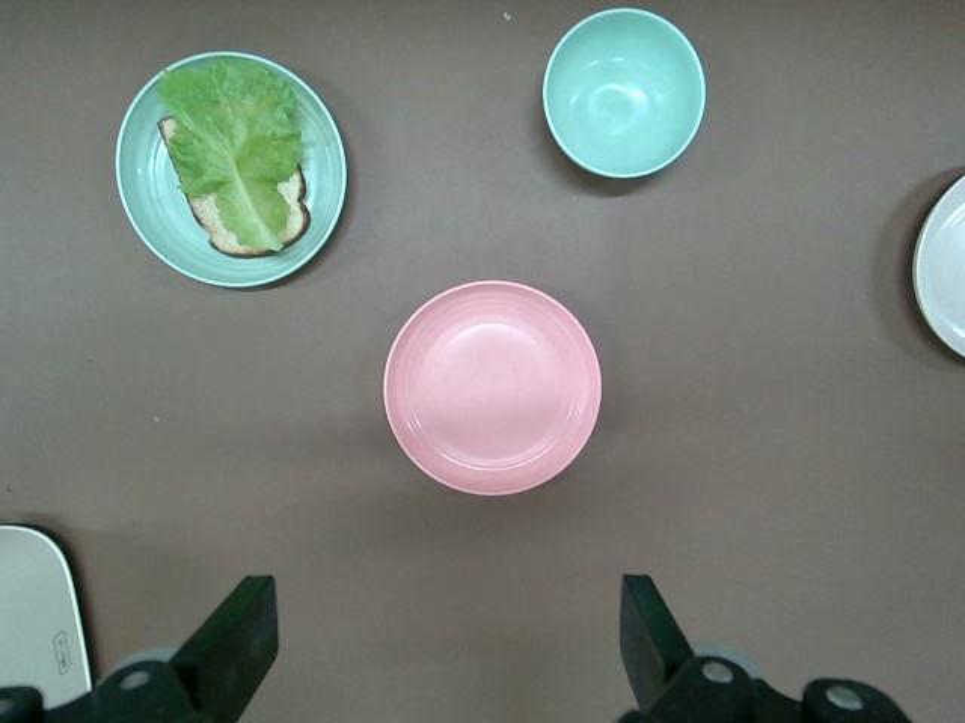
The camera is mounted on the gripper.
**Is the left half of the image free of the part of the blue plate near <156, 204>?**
No.

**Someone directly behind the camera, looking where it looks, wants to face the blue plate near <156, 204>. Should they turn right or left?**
Left.

